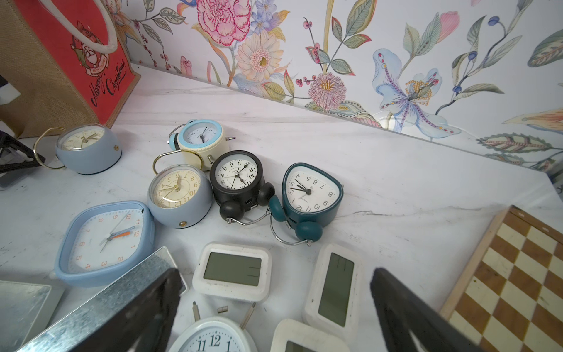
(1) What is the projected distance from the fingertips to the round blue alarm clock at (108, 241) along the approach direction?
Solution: The approach depth from the fingertips to the round blue alarm clock at (108, 241) is about 11.6 centimetres.
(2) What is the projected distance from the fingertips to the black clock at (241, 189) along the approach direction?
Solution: The approach depth from the fingertips to the black clock at (241, 189) is about 17.8 centimetres.
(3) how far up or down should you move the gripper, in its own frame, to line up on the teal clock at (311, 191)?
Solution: The up/down offset of the teal clock at (311, 191) from the tool axis, in the gripper frame, is 6.1 centimetres down.
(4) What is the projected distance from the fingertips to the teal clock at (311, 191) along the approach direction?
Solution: The approach depth from the fingertips to the teal clock at (311, 191) is about 17.1 centimetres.
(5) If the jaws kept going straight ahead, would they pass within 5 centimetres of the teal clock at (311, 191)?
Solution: no
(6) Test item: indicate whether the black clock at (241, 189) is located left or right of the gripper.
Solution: To bring the tool in line with the black clock at (241, 189), nudge it left.
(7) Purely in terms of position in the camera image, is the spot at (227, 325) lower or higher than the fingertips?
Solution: In the camera image, the spot at (227, 325) appears lower than the fingertips.
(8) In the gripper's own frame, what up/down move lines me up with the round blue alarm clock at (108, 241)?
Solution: The TCP, moving up or down in the gripper's own frame to center on the round blue alarm clock at (108, 241), needs to go 9.6 centimetres down.
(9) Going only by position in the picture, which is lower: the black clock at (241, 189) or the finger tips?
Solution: The finger tips are lower in the picture.
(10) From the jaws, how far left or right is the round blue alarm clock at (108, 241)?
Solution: To be in line with the round blue alarm clock at (108, 241), the fingertips should slide 20.8 centimetres to the left.
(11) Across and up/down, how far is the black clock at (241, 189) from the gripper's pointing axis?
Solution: To line the gripper up with the black clock at (241, 189) in its own frame, it should move 5.0 centimetres to the left and 6.4 centimetres down.
